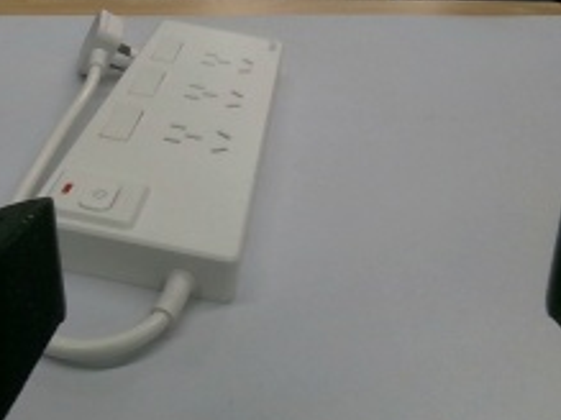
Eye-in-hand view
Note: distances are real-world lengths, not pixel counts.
The segment joining the spot at (349, 280) and the spot at (395, 119) has a length of 16.0 centimeters.
For the spot at (106, 380) versus the spot at (108, 121), closer to the camera is the spot at (106, 380).
Between the spot at (395, 119) and the spot at (528, 272), the nearer to the camera turns out to be the spot at (528, 272).
Comparing the spot at (96, 75) and the spot at (349, 280), the smaller distance from the camera belongs to the spot at (349, 280).
The camera sees the spot at (516, 275) at a depth of 27.5 centimeters.
